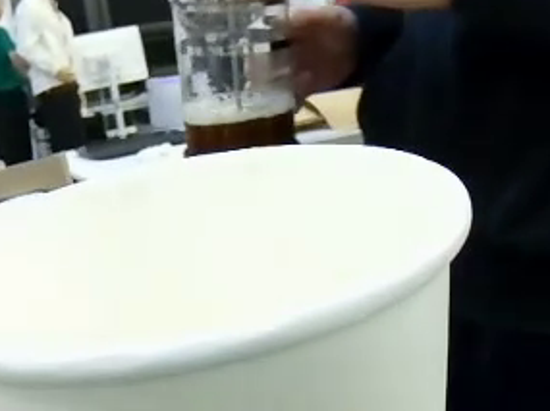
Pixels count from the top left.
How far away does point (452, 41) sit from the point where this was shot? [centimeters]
47.3

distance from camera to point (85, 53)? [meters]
4.966

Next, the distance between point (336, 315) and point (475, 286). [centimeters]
45.2

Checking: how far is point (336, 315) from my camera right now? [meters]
0.067

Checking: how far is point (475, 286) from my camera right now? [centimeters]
49.4

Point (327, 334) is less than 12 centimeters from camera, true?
Yep

